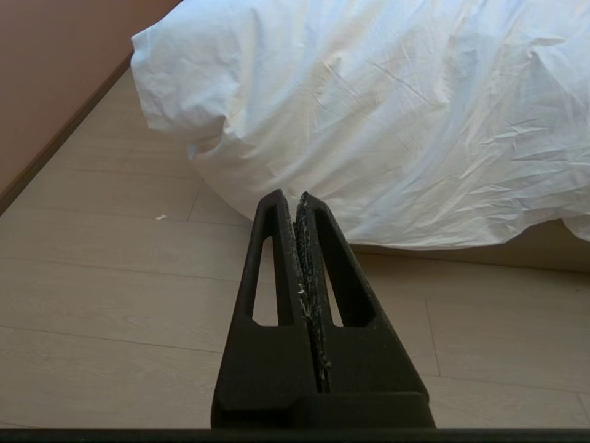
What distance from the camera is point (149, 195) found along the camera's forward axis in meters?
1.224

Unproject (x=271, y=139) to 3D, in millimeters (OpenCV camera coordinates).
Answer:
(-43, -145, 711)

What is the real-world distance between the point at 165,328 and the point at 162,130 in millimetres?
449

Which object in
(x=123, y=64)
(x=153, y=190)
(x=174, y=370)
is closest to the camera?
(x=174, y=370)

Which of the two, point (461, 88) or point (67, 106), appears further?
point (67, 106)

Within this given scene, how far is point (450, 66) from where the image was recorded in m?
0.676

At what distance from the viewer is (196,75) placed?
27.89 inches

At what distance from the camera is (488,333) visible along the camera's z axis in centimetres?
94.0

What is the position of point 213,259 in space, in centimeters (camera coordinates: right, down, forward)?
(-22.0, 10.1, 105.4)

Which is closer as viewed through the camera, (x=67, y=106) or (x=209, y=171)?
(x=209, y=171)

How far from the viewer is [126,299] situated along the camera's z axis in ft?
3.117

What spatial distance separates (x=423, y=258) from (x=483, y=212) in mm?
353

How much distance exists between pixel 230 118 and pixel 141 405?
589mm

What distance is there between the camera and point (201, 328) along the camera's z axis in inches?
35.69

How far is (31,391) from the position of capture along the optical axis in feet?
2.547

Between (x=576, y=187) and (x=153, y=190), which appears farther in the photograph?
(x=153, y=190)

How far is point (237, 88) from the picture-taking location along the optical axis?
2.278 feet

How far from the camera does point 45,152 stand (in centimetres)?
131.5

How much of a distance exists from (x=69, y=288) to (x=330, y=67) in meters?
0.813

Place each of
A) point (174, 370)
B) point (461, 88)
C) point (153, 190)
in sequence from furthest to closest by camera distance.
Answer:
1. point (153, 190)
2. point (174, 370)
3. point (461, 88)

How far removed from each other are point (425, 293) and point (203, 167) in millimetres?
618

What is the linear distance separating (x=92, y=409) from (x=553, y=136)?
969 mm

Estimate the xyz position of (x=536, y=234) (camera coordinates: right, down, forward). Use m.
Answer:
(0.562, 0.029, 0.970)
